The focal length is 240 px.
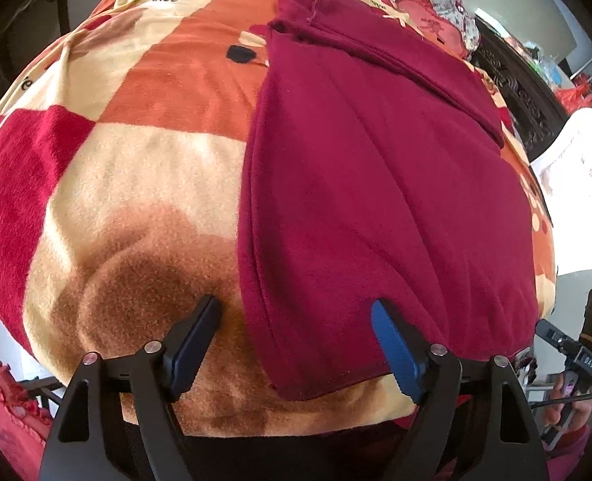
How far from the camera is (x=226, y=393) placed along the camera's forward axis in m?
0.106

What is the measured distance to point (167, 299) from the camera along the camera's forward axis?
0.114 metres

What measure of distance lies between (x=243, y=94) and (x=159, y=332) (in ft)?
0.575

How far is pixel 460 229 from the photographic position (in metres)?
0.172

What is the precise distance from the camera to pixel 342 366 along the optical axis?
0.119 m

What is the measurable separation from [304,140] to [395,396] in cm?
18.5

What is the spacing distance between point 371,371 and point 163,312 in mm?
119

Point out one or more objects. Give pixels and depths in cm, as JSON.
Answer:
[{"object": "dark red garment", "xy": [376, 205], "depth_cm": 14.3}, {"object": "blanket", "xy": [135, 174], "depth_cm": 12.1}]

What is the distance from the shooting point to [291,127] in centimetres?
14.9

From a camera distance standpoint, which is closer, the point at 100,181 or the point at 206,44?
the point at 100,181

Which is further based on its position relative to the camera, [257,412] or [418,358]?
[257,412]

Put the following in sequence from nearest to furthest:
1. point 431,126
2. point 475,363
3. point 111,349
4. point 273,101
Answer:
point 475,363, point 111,349, point 273,101, point 431,126

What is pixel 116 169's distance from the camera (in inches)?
4.59

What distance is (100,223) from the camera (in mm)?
108

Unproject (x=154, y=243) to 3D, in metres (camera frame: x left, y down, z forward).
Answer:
(0.079, 0.002, 0.117)

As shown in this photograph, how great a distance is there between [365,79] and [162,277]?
0.804 ft

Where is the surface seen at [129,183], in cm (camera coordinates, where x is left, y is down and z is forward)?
(10.3, -3.5, 11.8)

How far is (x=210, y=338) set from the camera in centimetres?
9.6
